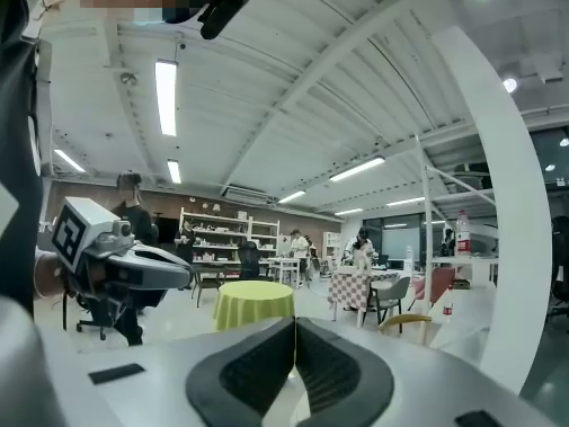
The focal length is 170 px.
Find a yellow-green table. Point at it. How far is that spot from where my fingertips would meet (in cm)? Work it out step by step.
Where the fingertips would meet: pixel (289, 314), depth ≈ 10.7 cm
Yellow-green table: pixel (255, 300), depth ≈ 108.8 cm
Forward = object depth − fingertip depth = 108.8 − 10.7 = 98.1 cm
Right of the fingertips ≈ -29.3 cm
Down from the fingertips ≈ 38.8 cm
Total distance = √(forward² + right² + down²) = √(98.1² + (-29.3)² + 38.8²) = 109.5 cm
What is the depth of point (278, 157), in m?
3.248
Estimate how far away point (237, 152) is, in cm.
304.8
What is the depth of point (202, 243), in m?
4.332
